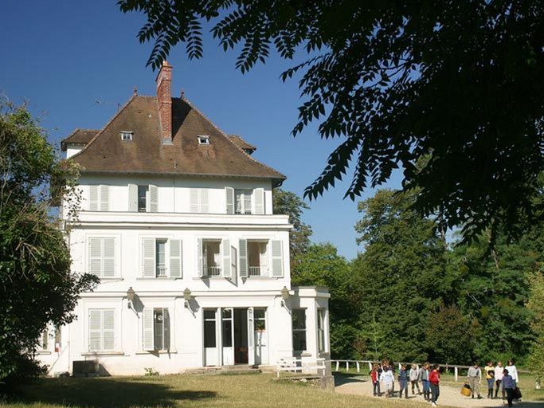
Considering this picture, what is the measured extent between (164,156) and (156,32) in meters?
30.5

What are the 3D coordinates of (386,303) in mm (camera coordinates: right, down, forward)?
(7969, 6896, 48288)

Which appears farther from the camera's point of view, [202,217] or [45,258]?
[202,217]

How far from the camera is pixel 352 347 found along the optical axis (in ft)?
170

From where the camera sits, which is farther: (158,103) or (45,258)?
(158,103)

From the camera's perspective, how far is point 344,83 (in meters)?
7.16

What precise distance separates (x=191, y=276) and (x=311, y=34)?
2790 cm

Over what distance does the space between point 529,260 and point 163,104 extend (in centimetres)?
2584

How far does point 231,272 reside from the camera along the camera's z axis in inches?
1361

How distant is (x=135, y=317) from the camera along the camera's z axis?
32.8 m

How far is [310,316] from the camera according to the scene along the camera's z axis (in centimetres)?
3530

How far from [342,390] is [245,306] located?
6.71 m

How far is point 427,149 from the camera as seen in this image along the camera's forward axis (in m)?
6.85

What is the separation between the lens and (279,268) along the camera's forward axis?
3503cm

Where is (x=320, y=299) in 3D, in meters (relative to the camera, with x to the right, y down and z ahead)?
(2.52, 4.95, 36.04)

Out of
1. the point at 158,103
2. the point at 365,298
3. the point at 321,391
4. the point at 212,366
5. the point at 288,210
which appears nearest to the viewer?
the point at 321,391

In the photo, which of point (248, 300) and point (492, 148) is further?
point (248, 300)

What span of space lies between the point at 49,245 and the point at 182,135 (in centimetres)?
2207

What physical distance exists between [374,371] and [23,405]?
15407 millimetres

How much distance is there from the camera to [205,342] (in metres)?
34.5

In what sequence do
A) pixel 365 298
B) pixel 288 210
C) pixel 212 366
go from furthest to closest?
pixel 288 210 > pixel 365 298 > pixel 212 366

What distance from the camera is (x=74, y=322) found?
32.3m

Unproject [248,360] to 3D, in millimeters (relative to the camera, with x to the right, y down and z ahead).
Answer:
(-1195, 7816, 34499)
